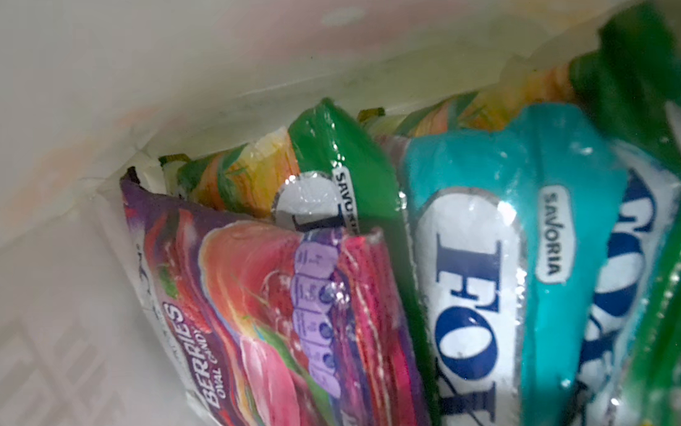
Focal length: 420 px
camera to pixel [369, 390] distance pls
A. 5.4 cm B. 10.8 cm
B
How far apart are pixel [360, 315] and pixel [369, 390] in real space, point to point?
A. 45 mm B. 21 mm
B
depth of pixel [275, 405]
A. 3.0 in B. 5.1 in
B
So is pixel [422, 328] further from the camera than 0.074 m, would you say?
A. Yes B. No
A
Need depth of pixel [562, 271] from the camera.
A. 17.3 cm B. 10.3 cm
B
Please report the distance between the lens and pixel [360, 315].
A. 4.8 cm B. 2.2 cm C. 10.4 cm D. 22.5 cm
C
